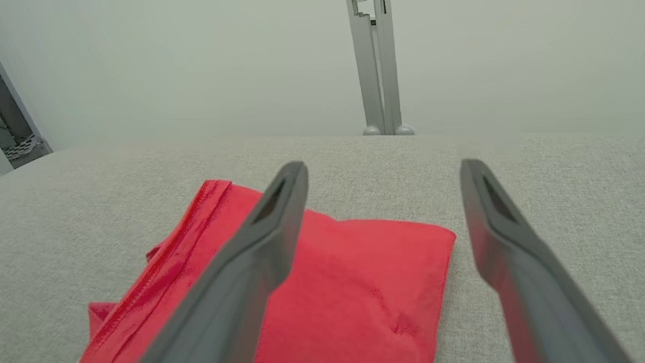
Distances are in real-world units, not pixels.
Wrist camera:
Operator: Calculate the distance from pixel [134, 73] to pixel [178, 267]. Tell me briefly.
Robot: That's roughly 32.1 inches.
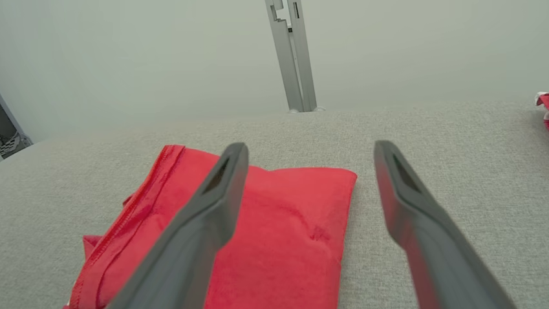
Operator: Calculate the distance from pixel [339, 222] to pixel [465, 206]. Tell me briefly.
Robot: That's roughly 4.5 inches.
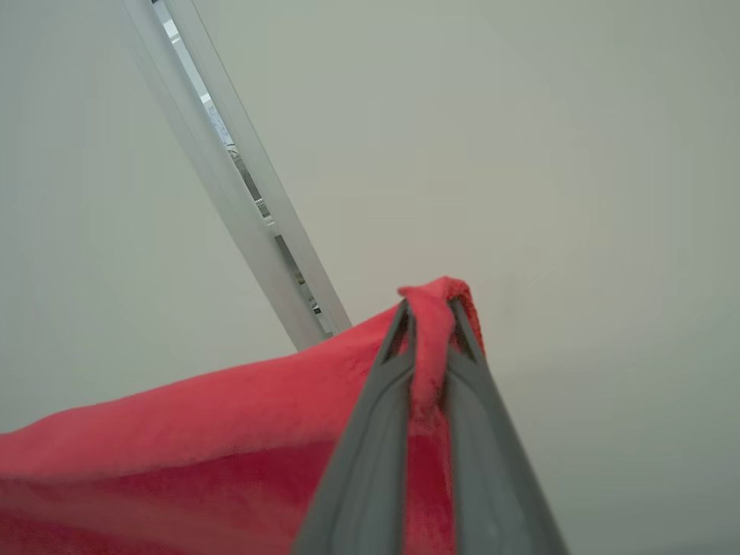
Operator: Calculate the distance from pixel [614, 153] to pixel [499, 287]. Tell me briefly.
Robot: That's roughly 7.0 inches.
